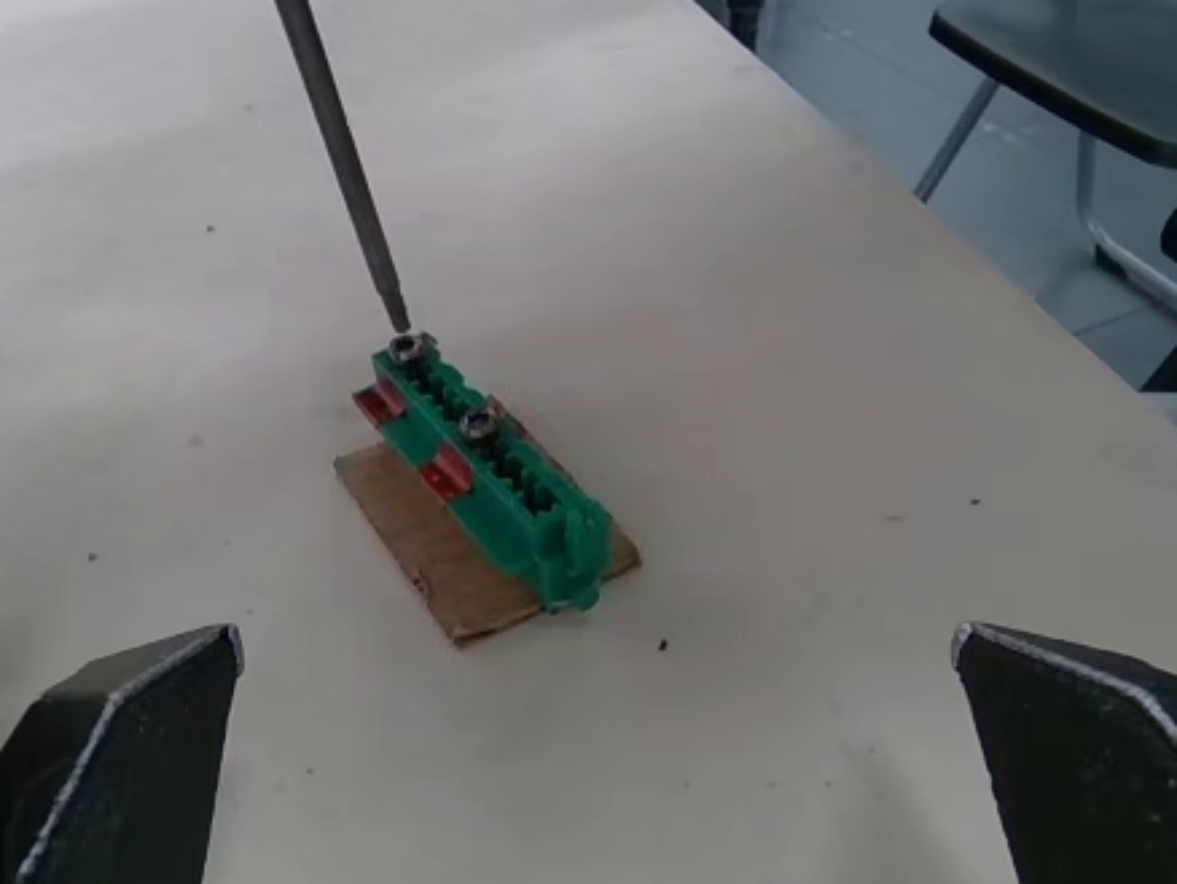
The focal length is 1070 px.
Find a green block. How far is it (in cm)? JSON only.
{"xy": [533, 522], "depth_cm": 12.7}
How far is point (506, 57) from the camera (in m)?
0.251
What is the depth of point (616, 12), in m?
0.265
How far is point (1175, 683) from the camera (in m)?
0.075
